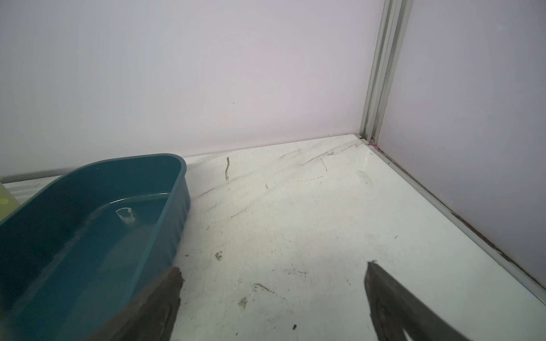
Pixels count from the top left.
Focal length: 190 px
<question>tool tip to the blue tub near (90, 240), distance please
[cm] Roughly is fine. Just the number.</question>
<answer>27</answer>
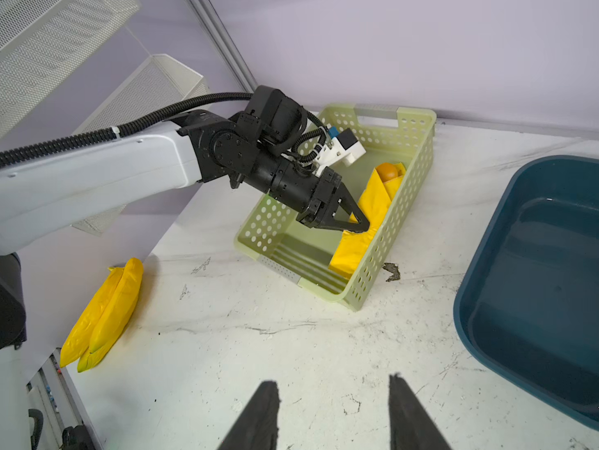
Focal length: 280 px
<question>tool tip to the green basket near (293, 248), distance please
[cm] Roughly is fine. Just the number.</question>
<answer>39</answer>
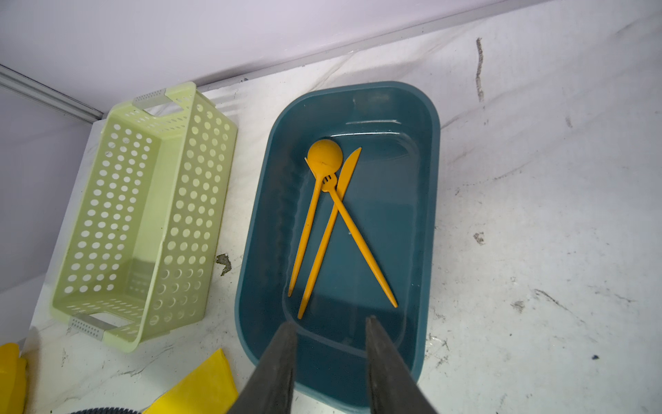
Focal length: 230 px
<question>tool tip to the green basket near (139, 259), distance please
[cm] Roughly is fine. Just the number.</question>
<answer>43</answer>
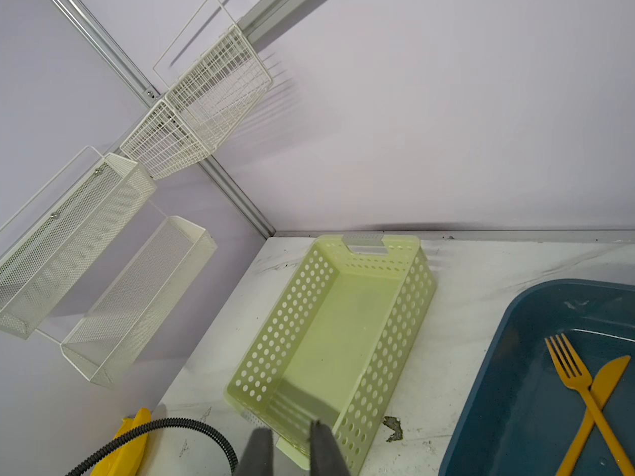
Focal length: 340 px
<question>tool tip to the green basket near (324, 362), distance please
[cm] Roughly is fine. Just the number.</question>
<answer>45</answer>
